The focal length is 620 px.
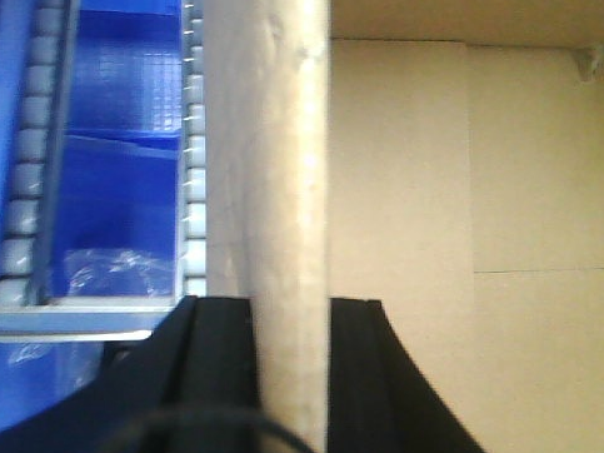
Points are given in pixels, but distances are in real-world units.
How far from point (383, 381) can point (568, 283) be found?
0.301 metres

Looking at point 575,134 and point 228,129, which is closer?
point 228,129

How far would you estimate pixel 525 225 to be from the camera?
35.6cm

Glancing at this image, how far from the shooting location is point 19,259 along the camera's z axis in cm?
47.6

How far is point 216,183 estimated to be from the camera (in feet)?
0.499

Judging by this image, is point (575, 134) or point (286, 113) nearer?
point (286, 113)

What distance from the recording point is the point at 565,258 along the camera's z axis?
1.179 feet

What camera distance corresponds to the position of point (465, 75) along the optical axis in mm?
352

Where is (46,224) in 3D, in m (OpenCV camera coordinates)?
(-0.209, -0.002, 0.499)

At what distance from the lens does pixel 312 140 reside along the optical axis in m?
0.089

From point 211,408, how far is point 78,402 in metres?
0.017

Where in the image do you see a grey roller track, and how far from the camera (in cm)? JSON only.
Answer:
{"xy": [29, 154], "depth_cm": 49.6}

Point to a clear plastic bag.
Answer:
(110, 274)

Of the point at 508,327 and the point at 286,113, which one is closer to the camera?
the point at 286,113

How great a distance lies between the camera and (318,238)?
9.1cm

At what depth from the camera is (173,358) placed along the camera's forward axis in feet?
0.302

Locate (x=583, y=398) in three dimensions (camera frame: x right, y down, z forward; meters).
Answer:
(0.154, 0.094, 0.355)

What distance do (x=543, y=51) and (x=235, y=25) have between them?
306mm

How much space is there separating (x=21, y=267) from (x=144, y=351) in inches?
16.88
